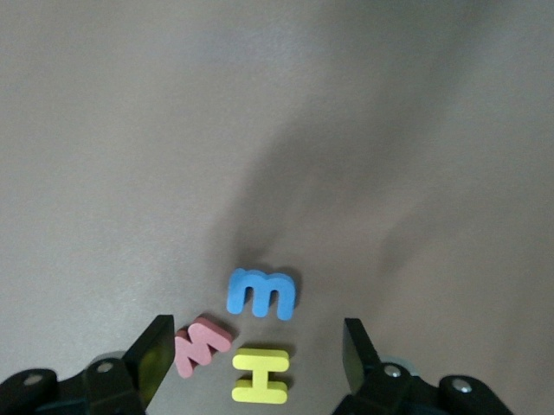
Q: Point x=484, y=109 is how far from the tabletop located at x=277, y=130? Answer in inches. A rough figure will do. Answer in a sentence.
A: The straight-line distance between the tabletop located at x=277, y=130 and point x=484, y=109 is 4 in.
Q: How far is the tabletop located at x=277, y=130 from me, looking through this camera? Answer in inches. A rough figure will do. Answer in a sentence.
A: The estimated depth of the tabletop located at x=277, y=130 from the camera is 7 in.
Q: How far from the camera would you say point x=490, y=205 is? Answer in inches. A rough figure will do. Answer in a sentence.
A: In this image, the depth of point x=490, y=205 is roughly 7 in.
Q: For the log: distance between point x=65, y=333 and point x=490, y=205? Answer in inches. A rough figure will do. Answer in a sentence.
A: distance from point x=65, y=333 to point x=490, y=205 is roughly 10 in
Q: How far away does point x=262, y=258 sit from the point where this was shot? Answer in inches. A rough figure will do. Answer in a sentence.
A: In this image, the depth of point x=262, y=258 is roughly 7 in.
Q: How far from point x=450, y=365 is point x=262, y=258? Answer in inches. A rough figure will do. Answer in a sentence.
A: Point x=262, y=258 and point x=450, y=365 are 5 in apart.
